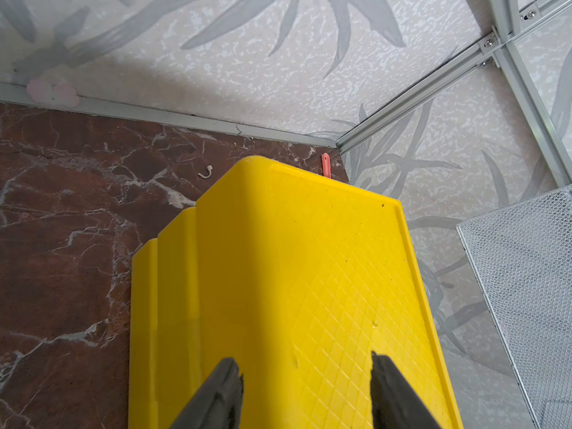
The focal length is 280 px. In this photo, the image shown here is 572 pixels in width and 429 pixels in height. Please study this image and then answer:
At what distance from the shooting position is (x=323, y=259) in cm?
16.9

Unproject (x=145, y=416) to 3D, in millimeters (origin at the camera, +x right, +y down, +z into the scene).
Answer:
(-109, 148, 224)

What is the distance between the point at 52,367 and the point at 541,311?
721mm

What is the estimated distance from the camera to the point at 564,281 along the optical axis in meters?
0.46

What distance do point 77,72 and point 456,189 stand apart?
26.12 inches

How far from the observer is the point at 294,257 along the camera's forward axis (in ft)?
0.50

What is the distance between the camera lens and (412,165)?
0.64 meters

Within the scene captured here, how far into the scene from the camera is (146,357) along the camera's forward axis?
0.23m

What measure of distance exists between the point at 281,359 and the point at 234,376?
42 millimetres

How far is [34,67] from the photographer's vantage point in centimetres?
30.3

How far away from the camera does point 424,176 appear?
62.2cm

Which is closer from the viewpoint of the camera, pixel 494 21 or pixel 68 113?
pixel 68 113

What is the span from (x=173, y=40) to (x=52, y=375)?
1.081ft

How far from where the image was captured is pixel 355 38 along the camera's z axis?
0.41m

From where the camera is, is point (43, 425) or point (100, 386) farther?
point (100, 386)

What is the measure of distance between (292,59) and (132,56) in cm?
20.9

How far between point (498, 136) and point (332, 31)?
39.2 centimetres

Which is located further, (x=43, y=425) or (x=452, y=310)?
(x=452, y=310)

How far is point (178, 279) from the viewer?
20.3 centimetres

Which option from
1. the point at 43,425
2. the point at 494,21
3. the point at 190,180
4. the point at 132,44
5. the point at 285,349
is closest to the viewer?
the point at 285,349

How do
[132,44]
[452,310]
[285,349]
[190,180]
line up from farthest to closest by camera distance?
1. [452,310]
2. [190,180]
3. [132,44]
4. [285,349]

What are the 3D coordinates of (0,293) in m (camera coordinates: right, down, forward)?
(-0.230, 0.060, 0.240)

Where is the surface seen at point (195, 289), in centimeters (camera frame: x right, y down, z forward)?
(-5.8, 4.6, 18.6)
